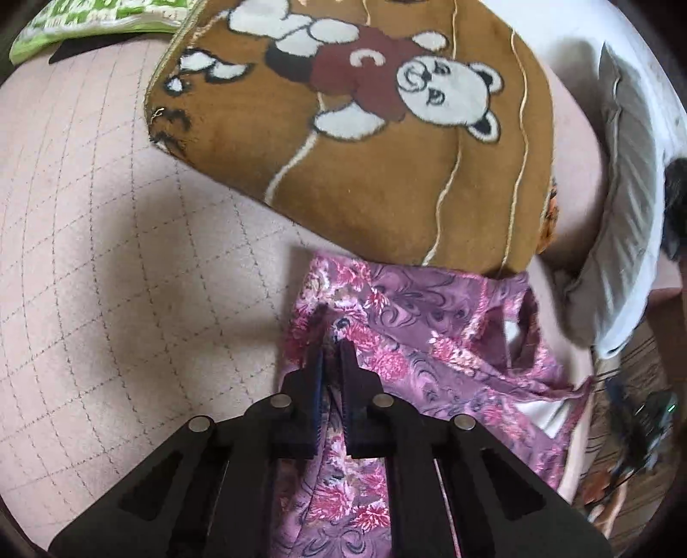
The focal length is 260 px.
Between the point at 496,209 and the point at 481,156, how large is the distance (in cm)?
4.5

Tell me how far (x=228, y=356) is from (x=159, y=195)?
0.379ft

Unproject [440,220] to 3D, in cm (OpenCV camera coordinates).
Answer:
(7.7, -4.3, 17.3)

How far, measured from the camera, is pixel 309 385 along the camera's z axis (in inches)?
3.44

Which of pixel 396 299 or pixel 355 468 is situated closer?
pixel 355 468

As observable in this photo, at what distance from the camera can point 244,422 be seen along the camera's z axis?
6.7cm

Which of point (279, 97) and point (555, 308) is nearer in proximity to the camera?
point (279, 97)

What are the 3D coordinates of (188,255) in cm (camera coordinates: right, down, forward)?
(-8.7, -1.6, 14.2)

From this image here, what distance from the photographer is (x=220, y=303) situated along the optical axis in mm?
142

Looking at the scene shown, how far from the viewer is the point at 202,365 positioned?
0.419ft

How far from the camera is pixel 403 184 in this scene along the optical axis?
0.553 ft

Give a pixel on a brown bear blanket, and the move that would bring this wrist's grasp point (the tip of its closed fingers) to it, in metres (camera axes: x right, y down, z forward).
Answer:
(365, 150), offset (0.022, -0.123, 0.031)

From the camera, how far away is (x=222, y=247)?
151mm

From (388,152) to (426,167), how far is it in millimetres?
30

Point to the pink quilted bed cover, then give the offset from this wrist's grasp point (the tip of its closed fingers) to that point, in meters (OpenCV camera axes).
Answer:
(129, 279), offset (-0.120, -0.036, -0.008)

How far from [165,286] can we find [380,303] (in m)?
0.130

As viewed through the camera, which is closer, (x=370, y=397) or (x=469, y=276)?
(x=370, y=397)

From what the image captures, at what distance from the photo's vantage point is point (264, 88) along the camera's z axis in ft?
0.464

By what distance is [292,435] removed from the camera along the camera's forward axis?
0.067 meters

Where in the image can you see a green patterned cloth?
(94, 21)
